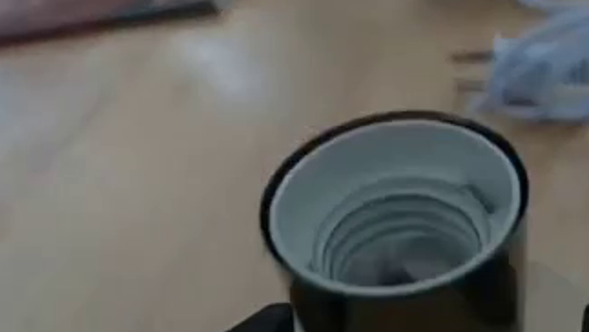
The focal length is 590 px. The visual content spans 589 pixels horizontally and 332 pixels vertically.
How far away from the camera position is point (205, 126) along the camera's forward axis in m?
0.270

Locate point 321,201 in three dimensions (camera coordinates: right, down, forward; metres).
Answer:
(0.005, 0.007, 0.114)

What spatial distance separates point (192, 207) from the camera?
0.229 metres

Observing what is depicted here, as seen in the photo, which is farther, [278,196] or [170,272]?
[170,272]

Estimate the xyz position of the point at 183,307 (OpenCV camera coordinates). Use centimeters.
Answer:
(-3.5, 4.5, 19.1)

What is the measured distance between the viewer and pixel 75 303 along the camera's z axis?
205mm

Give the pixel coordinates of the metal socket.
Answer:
(400, 265)

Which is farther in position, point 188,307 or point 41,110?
point 41,110

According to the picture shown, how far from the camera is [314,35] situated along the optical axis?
1.027 ft

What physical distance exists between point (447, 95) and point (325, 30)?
94 mm

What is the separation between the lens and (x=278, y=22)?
33.4 centimetres

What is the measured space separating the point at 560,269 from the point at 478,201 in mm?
77

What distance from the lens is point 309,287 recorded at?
0.098 meters

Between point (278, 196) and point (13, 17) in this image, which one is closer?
point (278, 196)

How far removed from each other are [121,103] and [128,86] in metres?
0.015

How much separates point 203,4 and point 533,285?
0.859 ft

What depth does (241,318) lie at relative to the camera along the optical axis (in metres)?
0.181

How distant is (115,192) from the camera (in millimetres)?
248
